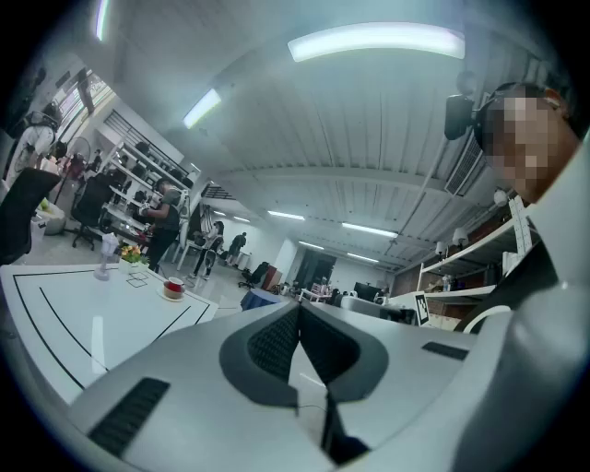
Operator: Next: depth of the spot at pixel 278,239 minus depth of the round red cup seen at 174,288. Round it.
Robot: 4.9 m more distance.
Operator: Next: depth of the spot at pixel 304,283 minus depth of the spot at pixel 374,208. Round it.
Robot: 2.6 m more distance.
Operator: Next: depth of the spot at pixel 364,188 minus depth of the spot at pixel 268,121. Round it.
Robot: 0.6 m more distance.
Operator: distance from camera to the spot at pixel 371,277? Round it.
Robot: The camera is 5.1 m from the spot at pixel 371,277.
Operator: Find the distance between the spot at pixel 291,242 and the camera. Round it.
Robot: 5.5 m.
Operator: What's the 3D distance the spot at pixel 304,283 to the round red cup seen at 174,288? Round it.
Robot: It's about 5.1 m.
